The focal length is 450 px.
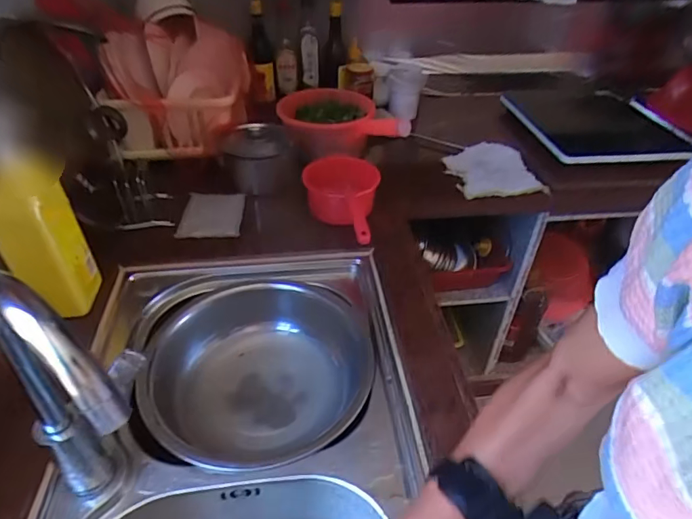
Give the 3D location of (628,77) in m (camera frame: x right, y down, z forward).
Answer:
(0.839, -0.540, 1.348)

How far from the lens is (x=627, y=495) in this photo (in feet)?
0.73

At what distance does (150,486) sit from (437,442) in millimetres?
333

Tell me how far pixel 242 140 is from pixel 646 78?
121.6cm

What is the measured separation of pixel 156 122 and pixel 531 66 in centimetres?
107.4

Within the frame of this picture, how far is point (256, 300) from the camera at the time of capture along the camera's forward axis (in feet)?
2.55

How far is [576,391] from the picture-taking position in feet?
1.17

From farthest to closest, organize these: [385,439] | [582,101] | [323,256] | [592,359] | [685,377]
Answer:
1. [582,101]
2. [323,256]
3. [385,439]
4. [592,359]
5. [685,377]

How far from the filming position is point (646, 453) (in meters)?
0.21

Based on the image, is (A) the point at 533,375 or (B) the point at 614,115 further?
(B) the point at 614,115

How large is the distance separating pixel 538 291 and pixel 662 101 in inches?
23.47

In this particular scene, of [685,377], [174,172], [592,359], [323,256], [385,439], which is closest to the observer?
[685,377]

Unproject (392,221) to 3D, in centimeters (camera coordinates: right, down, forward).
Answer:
(9.4, -7.8, 93.0)

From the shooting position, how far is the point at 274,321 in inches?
30.74

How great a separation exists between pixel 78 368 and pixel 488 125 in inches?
56.62

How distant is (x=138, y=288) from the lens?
2.447 feet

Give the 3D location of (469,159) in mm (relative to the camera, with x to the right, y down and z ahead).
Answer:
(275, -223, 1012)

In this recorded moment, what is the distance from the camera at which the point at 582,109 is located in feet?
5.08

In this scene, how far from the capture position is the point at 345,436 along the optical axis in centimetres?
56.4

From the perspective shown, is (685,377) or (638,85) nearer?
(685,377)

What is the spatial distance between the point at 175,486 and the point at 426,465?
0.942 feet

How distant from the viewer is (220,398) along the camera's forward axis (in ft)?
2.26
